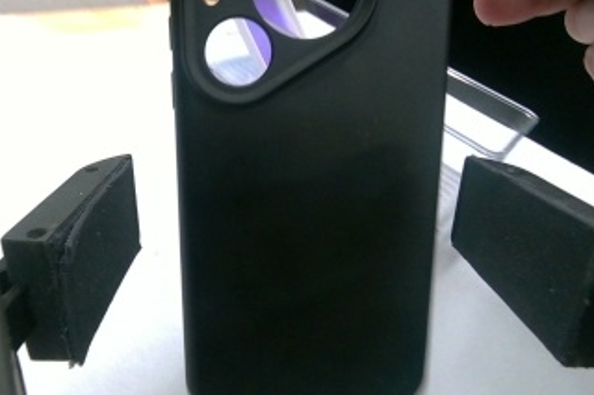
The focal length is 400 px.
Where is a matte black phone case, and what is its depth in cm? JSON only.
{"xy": [310, 145], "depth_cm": 11.1}
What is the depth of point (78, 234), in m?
0.071
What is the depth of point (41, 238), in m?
0.065
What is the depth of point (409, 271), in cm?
11.8
